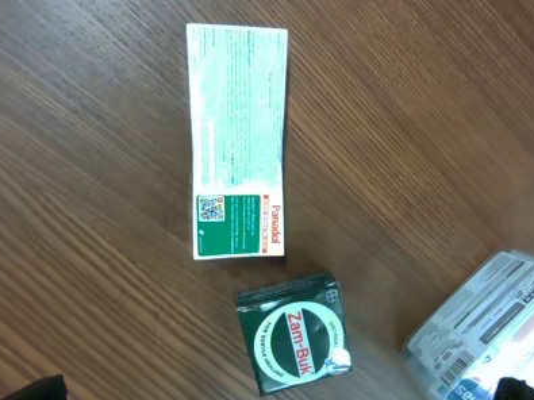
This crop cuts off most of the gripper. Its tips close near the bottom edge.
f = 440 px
how much further forward from the gripper tips to the green-and-white box near column 237, row 54
Report lengths in m. -> 0.168 metres from the fingertips.
Am I, at my fingertips, closer than 0.3 metres to the small dark green Zam-Buk box near column 291, row 312? -> Yes.
Does the ray from the fingers go within 0.04 metres of the green-and-white box near column 237, row 54? -> No.
